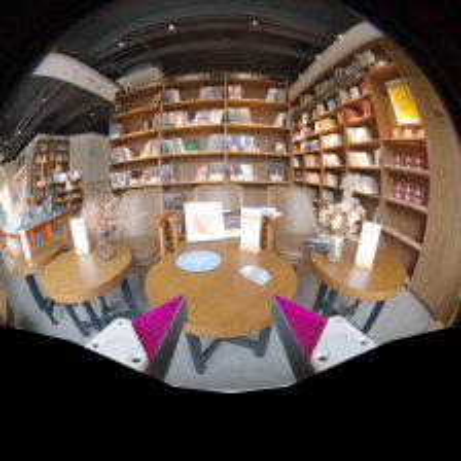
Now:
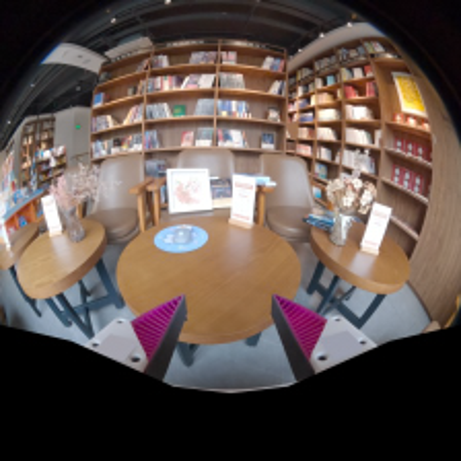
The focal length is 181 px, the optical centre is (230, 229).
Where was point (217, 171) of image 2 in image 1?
[229, 205]
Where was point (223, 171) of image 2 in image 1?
[234, 204]
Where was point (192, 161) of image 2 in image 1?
[206, 195]
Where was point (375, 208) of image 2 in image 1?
[365, 226]
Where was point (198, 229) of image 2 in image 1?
[213, 254]
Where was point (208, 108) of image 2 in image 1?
[219, 143]
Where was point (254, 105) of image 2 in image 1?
[261, 139]
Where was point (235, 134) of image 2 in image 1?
[245, 168]
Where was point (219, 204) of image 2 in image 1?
[231, 234]
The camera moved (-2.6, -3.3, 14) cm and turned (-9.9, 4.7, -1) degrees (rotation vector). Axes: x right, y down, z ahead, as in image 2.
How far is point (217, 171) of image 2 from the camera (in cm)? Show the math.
Match in image 1: (229, 205)
Lens distortion: small
With the camera's turn undone = (229, 205) rotated by (9.9, -4.7, 1) degrees = (214, 172)
Shift in x = 214 - 217 = -3 px, too small to triangulate
Estimated depth ≈ 127.9 cm
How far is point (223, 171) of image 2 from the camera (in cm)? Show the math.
Match in image 1: (234, 204)
Lens distortion: small
With the camera's turn undone = (234, 204) rotated by (9.9, -4.7, 1) degrees = (220, 171)
Shift in x = 220 - 223 = -3 px, too small to triangulate
Estimated depth ≈ 128.2 cm
